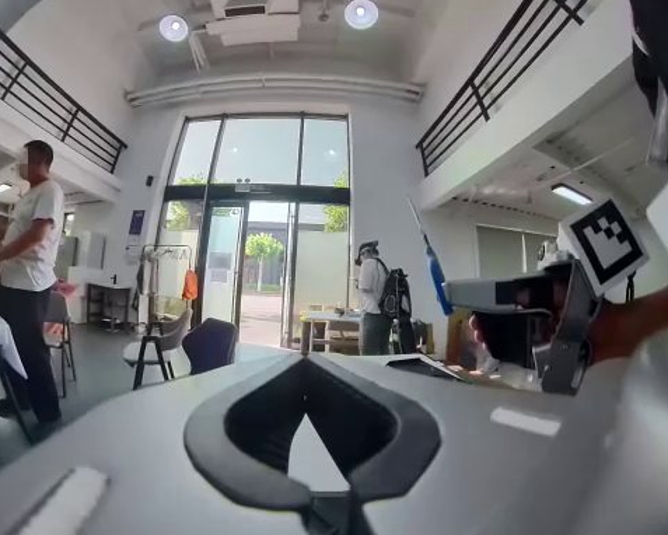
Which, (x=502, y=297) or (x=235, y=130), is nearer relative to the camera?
(x=502, y=297)

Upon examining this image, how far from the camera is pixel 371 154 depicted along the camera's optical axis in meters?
3.62

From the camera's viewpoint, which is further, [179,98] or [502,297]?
[179,98]

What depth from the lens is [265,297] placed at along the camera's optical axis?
11.296 feet

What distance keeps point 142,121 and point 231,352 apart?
5.39 meters

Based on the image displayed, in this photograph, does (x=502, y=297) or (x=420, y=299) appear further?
(x=420, y=299)

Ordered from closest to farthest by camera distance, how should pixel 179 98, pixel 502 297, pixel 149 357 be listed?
pixel 502 297, pixel 149 357, pixel 179 98

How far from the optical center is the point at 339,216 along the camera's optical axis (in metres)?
3.71

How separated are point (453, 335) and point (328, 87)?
17.173 ft

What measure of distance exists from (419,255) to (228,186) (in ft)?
11.85

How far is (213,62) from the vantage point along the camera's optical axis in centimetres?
300.2

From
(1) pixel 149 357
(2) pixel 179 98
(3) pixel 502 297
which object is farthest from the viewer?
(2) pixel 179 98

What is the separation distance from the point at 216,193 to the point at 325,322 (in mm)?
2942

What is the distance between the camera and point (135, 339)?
92.92 inches

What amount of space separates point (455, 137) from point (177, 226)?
500.4 cm

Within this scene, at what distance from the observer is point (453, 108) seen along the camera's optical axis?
268.4 centimetres

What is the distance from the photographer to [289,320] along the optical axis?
3424mm

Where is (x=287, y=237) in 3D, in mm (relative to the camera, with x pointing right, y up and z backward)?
(-796, 521, -3557)

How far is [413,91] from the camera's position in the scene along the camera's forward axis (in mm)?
3530

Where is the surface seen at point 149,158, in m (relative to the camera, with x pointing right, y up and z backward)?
(-3.550, 2.089, -2.865)

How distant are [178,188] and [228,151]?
122.9cm

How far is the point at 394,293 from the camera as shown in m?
1.90

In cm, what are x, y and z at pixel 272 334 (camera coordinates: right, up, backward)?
(-102.1, -114.2, -340.9)
